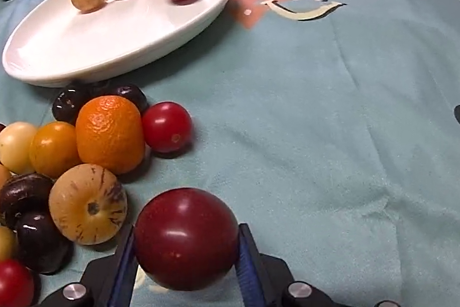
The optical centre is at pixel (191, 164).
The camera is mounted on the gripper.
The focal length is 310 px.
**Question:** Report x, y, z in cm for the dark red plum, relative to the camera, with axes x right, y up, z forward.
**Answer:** -0.1, -2.7, 9.7

